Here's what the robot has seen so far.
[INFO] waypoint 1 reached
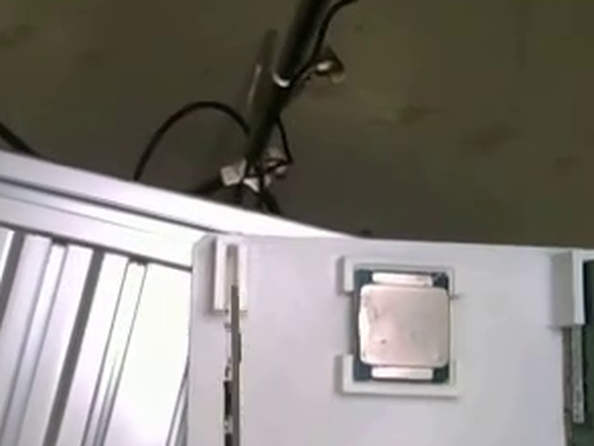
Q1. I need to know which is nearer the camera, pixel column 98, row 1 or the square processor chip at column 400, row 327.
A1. The square processor chip at column 400, row 327.

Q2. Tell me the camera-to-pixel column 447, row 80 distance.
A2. 1.41 m.

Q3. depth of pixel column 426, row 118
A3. 1.39 m.

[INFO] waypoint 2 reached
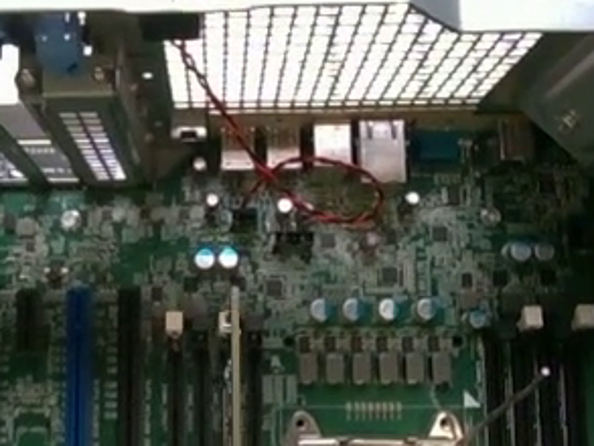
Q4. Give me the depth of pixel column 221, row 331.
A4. 0.30 m.

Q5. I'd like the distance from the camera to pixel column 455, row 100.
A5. 0.30 m.

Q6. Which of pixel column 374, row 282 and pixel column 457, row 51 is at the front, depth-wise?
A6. Pixel column 457, row 51.

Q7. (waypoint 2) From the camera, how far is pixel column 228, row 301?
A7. 0.32 m.

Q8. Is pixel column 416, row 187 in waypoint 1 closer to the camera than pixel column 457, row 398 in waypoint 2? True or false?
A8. False.

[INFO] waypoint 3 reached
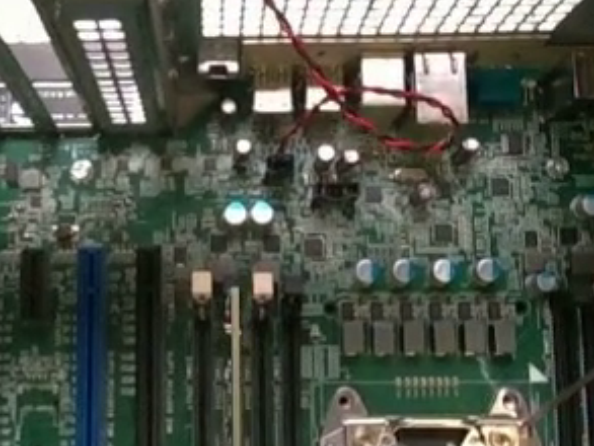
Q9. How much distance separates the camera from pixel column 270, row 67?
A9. 0.28 m.

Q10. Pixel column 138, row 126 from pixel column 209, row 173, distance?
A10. 0.03 m.

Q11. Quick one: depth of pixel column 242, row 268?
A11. 0.28 m.

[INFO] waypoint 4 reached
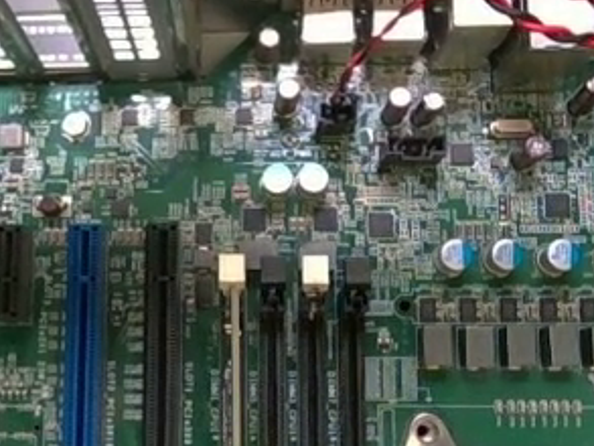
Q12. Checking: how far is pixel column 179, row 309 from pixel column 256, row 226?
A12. 0.03 m.

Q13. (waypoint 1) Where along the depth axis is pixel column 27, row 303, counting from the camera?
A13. 0.37 m.

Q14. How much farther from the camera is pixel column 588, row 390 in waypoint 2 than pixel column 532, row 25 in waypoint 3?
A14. 0.06 m.

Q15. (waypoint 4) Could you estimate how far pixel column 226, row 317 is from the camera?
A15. 0.21 m.

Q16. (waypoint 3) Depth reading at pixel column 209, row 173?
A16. 0.29 m.

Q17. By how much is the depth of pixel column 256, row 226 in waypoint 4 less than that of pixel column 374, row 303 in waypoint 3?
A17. 0.07 m.

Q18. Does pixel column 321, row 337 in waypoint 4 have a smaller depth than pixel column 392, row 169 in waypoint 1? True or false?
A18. True.

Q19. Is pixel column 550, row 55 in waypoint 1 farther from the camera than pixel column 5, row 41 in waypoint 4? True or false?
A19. True.

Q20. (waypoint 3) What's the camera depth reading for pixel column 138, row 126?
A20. 0.28 m.

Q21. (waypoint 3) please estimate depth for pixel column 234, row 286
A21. 0.27 m.

